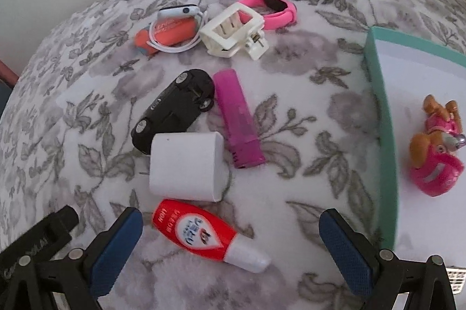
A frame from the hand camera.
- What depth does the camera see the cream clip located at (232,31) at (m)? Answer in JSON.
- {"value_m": 0.169}
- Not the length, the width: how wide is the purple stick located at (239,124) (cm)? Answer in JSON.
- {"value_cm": 2.0}
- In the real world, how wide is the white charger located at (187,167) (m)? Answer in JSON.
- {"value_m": 0.053}
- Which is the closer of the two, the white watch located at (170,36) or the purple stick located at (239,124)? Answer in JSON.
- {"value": "purple stick"}
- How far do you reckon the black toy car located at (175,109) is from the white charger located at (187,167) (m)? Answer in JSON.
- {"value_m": 0.047}
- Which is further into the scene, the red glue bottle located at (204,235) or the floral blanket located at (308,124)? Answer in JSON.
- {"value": "floral blanket"}
